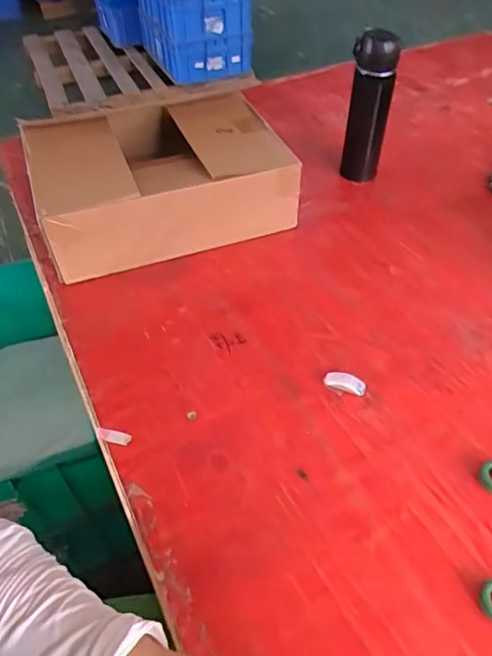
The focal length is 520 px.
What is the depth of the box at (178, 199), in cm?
75.9
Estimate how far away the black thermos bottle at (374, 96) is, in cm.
79.5
